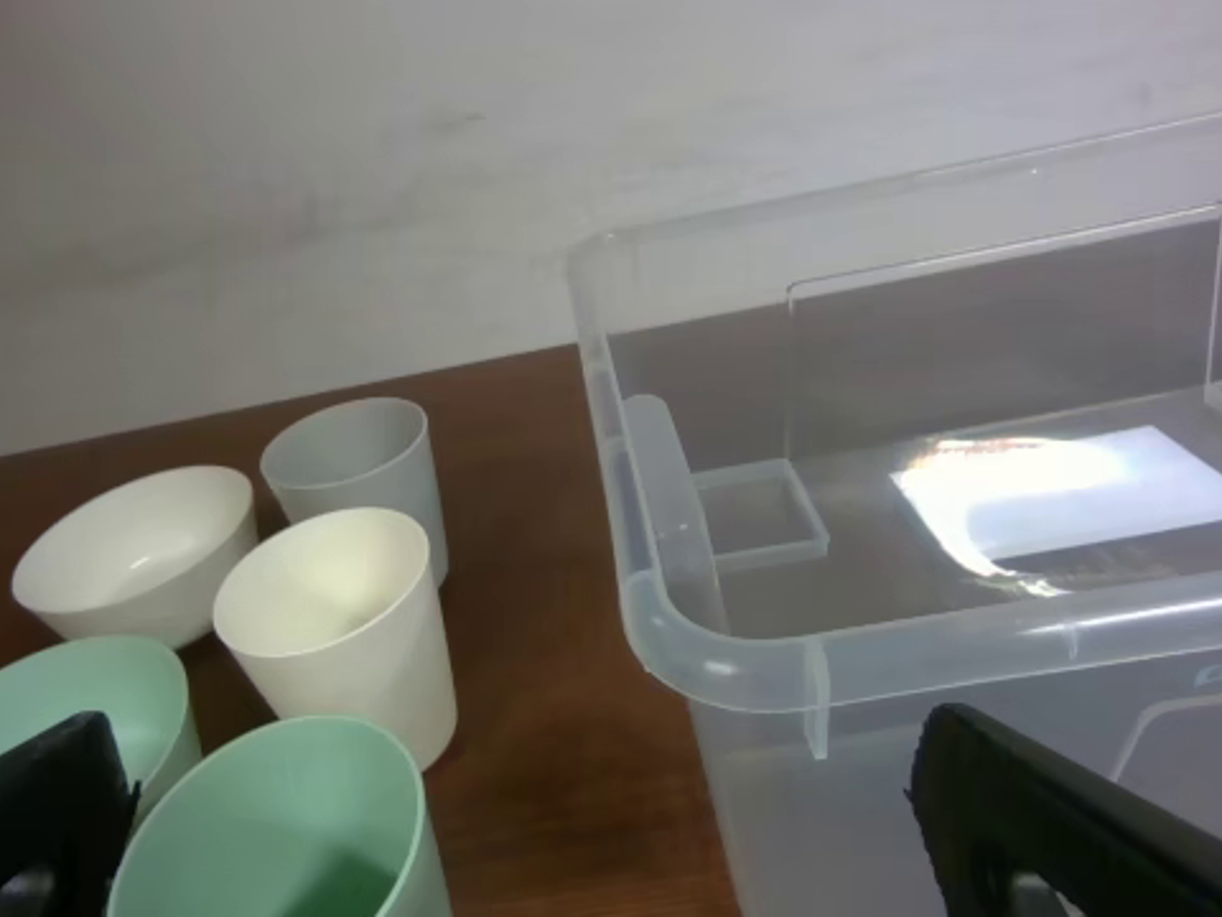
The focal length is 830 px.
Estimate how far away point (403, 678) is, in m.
0.282
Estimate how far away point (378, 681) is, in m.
0.274
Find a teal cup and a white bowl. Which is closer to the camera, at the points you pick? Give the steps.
Teal cup: at (286, 836), depth ~ 23.7 cm
White bowl: at (123, 571), depth ~ 45.0 cm
Compare the depths: 23.7 < 45.0
Closer: teal cup
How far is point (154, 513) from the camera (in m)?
0.460
